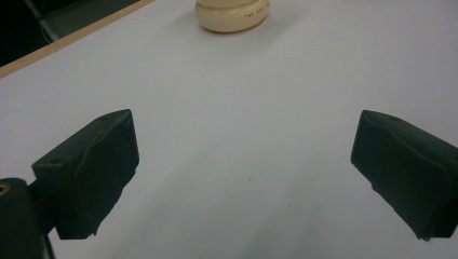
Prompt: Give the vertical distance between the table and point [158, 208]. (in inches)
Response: about 0 inches

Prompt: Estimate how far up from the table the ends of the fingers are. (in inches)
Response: about 3 inches

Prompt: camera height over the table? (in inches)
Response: about 6 inches

